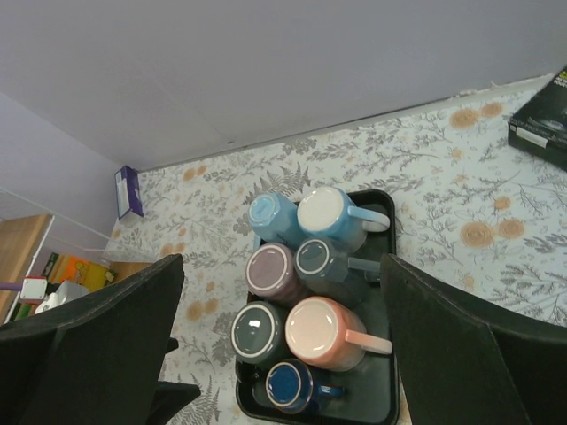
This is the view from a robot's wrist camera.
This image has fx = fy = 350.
The forward offset of the small dark blue mug at (298, 389) from the gripper's fingertips along the gripper's pointing direction is 1.1 in.
From the end effector fingertips to the dark grey mug at (333, 274) it is 11.8 in.
In the photo, the small dark blue mug at (298, 389) is found to the right of the gripper.
From the fingertips, the distance to the pink mug at (328, 336) comes to 11.8 in.
